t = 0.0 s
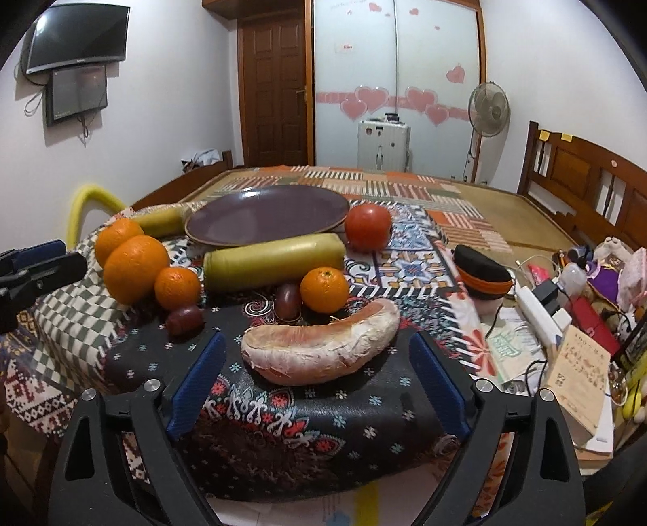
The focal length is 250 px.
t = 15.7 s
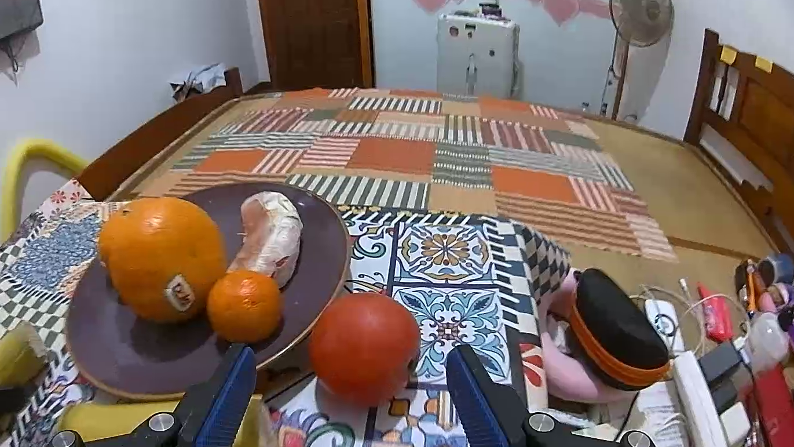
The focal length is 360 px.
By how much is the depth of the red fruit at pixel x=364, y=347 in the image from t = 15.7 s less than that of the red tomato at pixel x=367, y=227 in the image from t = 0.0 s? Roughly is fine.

85 mm

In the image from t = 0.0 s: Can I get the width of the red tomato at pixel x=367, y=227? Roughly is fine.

about 45 mm

